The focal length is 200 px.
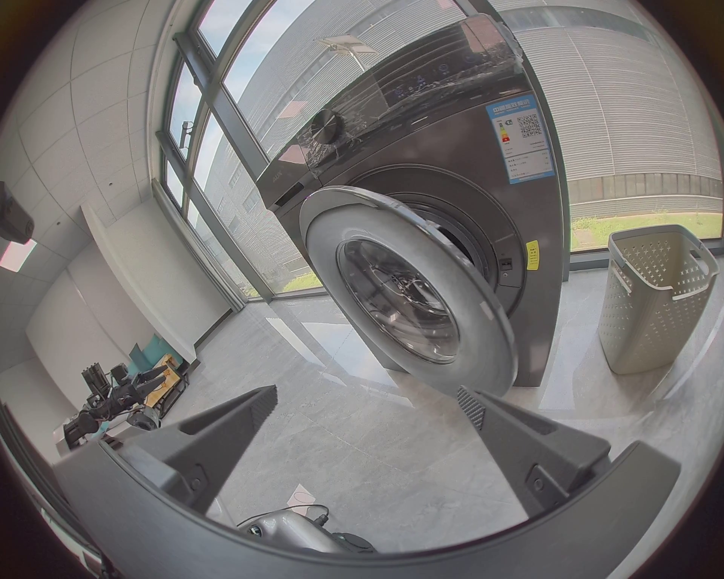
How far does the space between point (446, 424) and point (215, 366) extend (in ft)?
7.834

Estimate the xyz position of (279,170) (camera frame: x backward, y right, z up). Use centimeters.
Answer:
(-37.6, -18.4, 26.3)

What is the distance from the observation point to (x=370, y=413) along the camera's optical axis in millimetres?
671

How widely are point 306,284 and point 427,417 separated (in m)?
1.727

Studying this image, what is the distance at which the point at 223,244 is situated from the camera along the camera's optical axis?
2133mm

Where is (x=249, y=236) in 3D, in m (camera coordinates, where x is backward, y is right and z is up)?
(-1.947, -1.250, 0.575)

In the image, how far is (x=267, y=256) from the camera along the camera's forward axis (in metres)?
2.027

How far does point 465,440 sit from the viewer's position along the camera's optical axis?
440mm

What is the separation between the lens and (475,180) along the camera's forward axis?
233mm

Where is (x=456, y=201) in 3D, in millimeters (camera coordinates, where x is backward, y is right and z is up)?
(-271, 146, 136)

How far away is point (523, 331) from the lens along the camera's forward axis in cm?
34.3

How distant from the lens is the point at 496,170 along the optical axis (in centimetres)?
20.9

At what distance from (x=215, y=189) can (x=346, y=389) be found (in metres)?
2.319

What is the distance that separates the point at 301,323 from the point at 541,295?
157.5cm

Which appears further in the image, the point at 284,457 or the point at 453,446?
the point at 284,457

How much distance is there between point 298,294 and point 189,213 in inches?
97.08

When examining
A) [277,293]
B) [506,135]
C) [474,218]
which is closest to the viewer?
[506,135]

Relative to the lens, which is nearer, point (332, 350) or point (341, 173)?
point (341, 173)

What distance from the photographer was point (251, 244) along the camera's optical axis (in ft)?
6.708

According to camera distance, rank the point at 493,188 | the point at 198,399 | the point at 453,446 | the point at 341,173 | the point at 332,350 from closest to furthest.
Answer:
the point at 493,188 → the point at 341,173 → the point at 453,446 → the point at 332,350 → the point at 198,399

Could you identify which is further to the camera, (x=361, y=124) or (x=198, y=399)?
(x=198, y=399)

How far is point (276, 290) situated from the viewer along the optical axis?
2.500 m

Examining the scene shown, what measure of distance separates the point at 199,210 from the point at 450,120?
9.321 ft
